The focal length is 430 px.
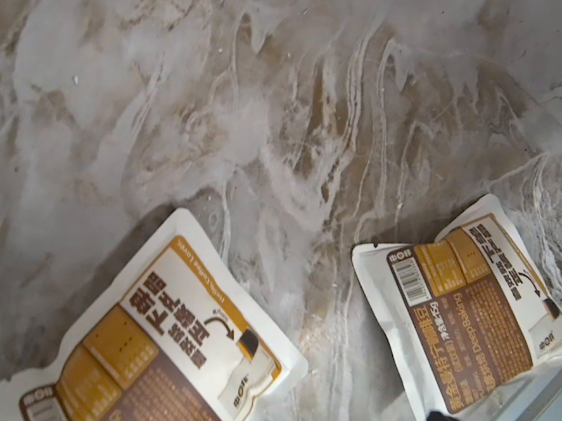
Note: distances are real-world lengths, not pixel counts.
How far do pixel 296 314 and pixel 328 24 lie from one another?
157 mm

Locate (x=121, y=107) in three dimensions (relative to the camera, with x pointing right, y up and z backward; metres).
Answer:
(-0.078, 0.047, -0.198)

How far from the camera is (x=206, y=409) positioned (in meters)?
0.18

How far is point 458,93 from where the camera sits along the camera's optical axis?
29.3 centimetres

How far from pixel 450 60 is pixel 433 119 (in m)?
0.04

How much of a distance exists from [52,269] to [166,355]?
0.06 metres

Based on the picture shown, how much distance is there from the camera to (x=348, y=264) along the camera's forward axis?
244 millimetres

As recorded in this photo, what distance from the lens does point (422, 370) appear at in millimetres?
230

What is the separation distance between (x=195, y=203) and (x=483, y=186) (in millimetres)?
190

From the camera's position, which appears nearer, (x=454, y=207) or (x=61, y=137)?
(x=61, y=137)

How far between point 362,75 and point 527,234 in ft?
0.49

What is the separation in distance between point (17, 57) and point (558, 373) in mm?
360

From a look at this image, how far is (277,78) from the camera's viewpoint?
236mm

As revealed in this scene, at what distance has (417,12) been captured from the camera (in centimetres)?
28.6

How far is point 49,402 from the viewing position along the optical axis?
161 millimetres

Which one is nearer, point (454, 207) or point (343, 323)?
point (343, 323)

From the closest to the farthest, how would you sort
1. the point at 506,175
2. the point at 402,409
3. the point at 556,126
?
the point at 402,409, the point at 506,175, the point at 556,126

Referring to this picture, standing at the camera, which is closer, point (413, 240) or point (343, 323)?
point (343, 323)

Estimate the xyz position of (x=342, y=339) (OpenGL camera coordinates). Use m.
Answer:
(0.031, -0.065, -0.238)

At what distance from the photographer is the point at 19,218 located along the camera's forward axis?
0.17m

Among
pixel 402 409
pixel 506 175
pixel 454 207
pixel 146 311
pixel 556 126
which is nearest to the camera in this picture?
pixel 146 311

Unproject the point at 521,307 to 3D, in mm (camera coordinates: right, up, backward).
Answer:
(126, -48, -252)

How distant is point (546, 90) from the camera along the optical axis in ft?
1.08
